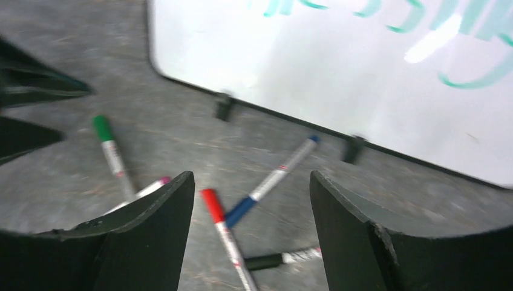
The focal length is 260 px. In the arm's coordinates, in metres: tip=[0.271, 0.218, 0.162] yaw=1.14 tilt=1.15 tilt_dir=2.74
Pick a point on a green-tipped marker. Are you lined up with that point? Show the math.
Green-tipped marker: at (109, 147)
Where the gripper would land if lowered vertically: (264, 196)
Offset right in the picture ≈ -0.190 m
Offset up in the picture ≈ 0.062 m
Picture right, in the arm's axes = (cos(yaw), sin(yaw)) = (cos(1.14), sin(1.14)) = (0.418, 0.909)
Picture up, in the arm's axes = (-sin(yaw), cos(yaw)) = (-0.909, 0.418)
Move = offset right × picture right + offset up × picture up = -0.190 × (0.418, 0.909) + 0.062 × (-0.909, 0.418) = (-0.136, -0.147) m
Target = tip + move = (0.271, 0.218) + (-0.136, -0.147) = (0.135, 0.071) m
Distance to move = √((-0.136)² + (-0.147)²) = 0.200 m
Lined up (within 0.02 m)? 0.200 ≥ 0.02, so no
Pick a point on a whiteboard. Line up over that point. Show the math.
Whiteboard: at (387, 71)
Where the gripper would land if lowered vertically: (264, 196)
Offset right in the picture ≈ 0.115 m
Offset up in the picture ≈ 0.102 m
Picture right, in the arm's axes = (cos(yaw), sin(yaw)) = (cos(1.14), sin(1.14)) = (0.418, 0.909)
Picture up, in the arm's axes = (-sin(yaw), cos(yaw)) = (-0.909, 0.418)
Move = offset right × picture right + offset up × picture up = 0.115 × (0.418, 0.909) + 0.102 × (-0.909, 0.418) = (-0.045, 0.147) m
Target = tip + move = (0.271, 0.218) + (-0.045, 0.147) = (0.226, 0.365) m
Distance to move = √((-0.045)² + 0.147²) = 0.154 m
Lined up already (within 0.02 m)? 0.154 ≥ 0.02, so no
